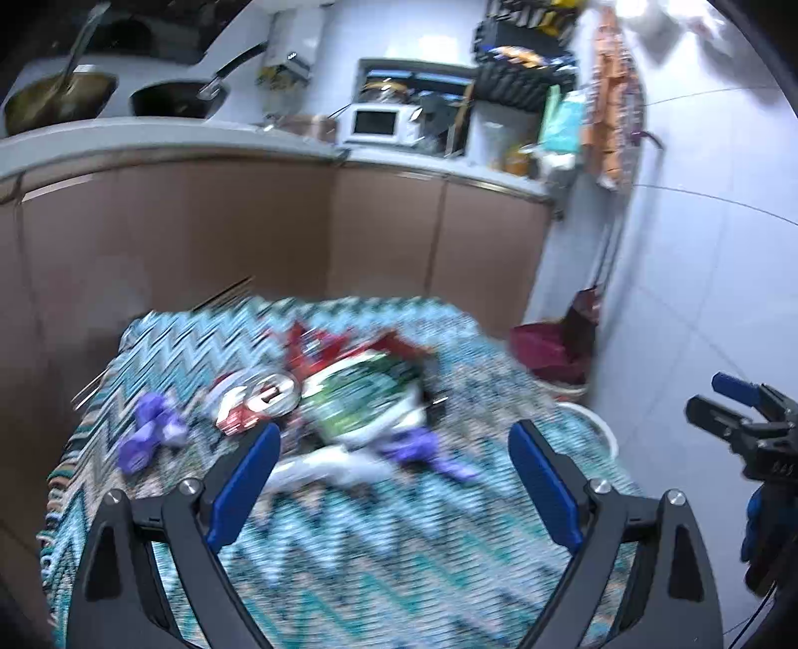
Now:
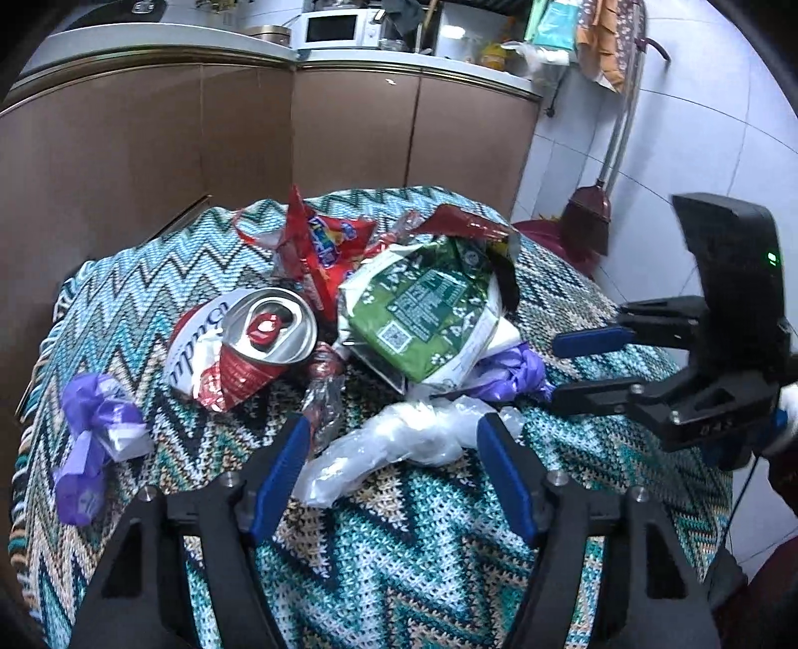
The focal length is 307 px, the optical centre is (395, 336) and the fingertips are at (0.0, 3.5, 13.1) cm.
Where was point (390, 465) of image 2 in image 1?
[317, 481]
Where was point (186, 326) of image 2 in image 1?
[221, 383]
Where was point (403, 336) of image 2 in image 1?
[333, 411]
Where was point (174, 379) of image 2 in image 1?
[209, 411]
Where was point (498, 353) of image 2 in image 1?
[409, 430]
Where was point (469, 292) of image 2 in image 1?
[391, 391]
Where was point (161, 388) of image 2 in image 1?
[200, 414]
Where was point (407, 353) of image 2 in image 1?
[331, 420]
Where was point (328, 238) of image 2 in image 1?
[314, 345]
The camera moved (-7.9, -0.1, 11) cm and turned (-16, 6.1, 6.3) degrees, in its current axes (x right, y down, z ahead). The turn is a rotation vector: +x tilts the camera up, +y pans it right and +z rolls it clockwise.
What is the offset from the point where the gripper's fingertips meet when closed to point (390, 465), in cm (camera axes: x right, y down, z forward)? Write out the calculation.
Match in image 1: (317, 481)
Lens distortion: too large to triangulate
Depth ≈ 15.0 cm
Right of the camera ≈ -0.2 cm
Down from the camera ≈ 6.7 cm
From the fingertips = (right, down, depth) − fingertips = (-0.2, 6.7, 15.0) − (0.0, 3.5, 13.1) = (-0.2, 3.2, 1.9) cm
If I closed now, would that point be between the fingertips? no
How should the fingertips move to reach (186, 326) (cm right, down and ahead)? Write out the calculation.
Match in image 1: (221, 383)
Lens distortion: too large to triangulate
Depth ≈ 16.7 cm
Right of the camera ≈ -13.6 cm
Down from the camera ≈ -0.7 cm
From the fingertips = (right, down, depth) − fingertips = (-13.6, -0.7, 16.7) − (0.0, 3.5, 13.1) = (-13.6, -4.2, 3.6) cm
If I closed now, would that point be between the fingertips? no
